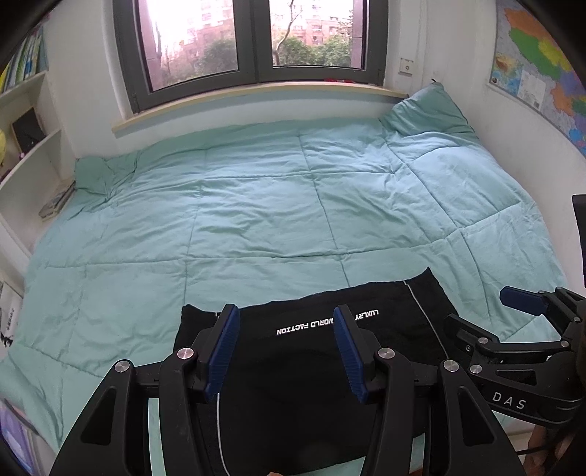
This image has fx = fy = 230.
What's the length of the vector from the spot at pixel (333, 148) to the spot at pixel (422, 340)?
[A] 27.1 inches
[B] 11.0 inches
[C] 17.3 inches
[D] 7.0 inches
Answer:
A
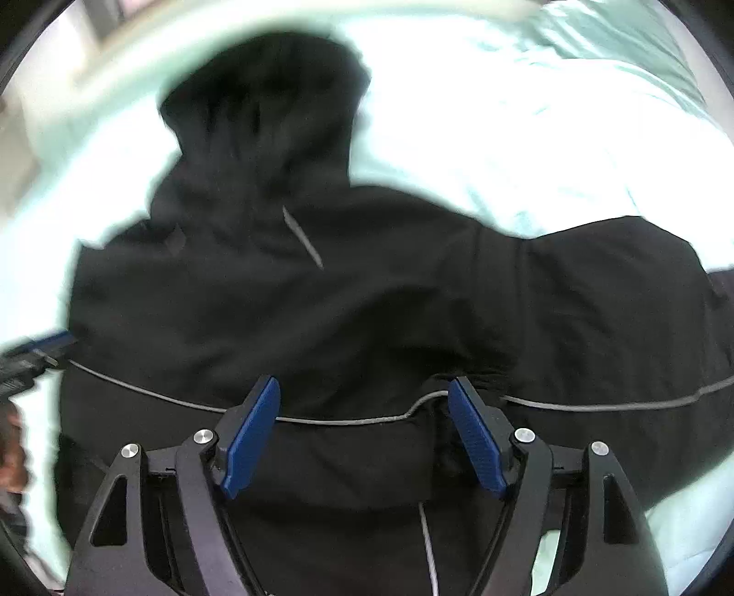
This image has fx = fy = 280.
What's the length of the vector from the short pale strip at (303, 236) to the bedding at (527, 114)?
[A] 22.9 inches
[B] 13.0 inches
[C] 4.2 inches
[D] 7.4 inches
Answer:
B
